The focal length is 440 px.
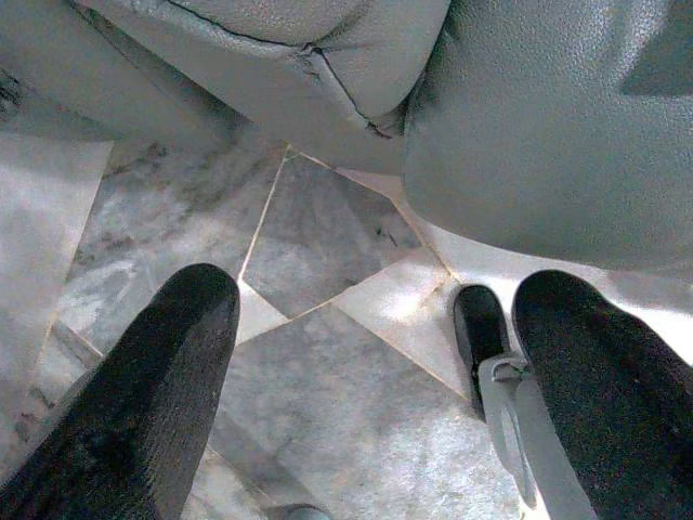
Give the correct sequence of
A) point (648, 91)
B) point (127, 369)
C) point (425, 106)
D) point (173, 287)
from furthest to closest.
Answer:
point (425, 106)
point (648, 91)
point (173, 287)
point (127, 369)

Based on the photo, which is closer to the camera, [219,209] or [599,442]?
[599,442]

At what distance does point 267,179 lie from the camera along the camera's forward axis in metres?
0.68

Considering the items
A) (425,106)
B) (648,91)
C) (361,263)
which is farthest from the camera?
(361,263)

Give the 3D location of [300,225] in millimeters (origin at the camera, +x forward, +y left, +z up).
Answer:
(667, 75, 48)

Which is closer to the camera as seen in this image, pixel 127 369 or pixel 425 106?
pixel 127 369

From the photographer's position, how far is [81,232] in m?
0.74

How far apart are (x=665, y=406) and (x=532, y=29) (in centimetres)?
16.1

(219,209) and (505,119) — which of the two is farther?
(219,209)

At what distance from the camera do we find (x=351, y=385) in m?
0.65

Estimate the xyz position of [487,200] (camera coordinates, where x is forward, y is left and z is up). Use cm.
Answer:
(22.0, -6.9, 2.8)

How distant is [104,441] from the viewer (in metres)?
0.06

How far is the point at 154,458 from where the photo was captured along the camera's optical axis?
61mm

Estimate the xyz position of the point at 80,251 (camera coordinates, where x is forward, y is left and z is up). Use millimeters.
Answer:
(739, 456, 9)

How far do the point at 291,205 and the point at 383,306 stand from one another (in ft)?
0.67

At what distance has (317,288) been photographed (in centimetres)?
65.9

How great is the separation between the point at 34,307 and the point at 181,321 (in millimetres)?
856

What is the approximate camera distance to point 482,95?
0.618 ft

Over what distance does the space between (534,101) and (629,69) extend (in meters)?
0.03

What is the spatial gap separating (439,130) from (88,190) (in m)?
0.72

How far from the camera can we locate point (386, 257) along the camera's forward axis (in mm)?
644

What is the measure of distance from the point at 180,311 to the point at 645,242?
0.21 metres

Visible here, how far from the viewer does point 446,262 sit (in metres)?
0.63
